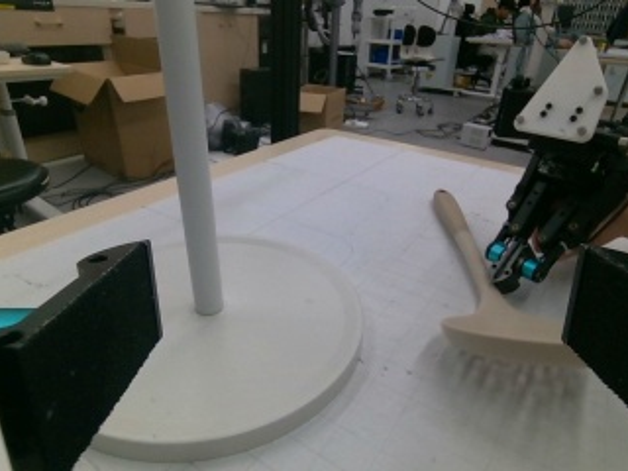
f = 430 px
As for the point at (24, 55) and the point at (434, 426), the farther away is the point at (24, 55).
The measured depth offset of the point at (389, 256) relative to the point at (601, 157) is 0.08m.
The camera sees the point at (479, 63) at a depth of 4.05m.
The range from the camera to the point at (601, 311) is 0.08m.
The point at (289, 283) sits 0.32m from the camera.
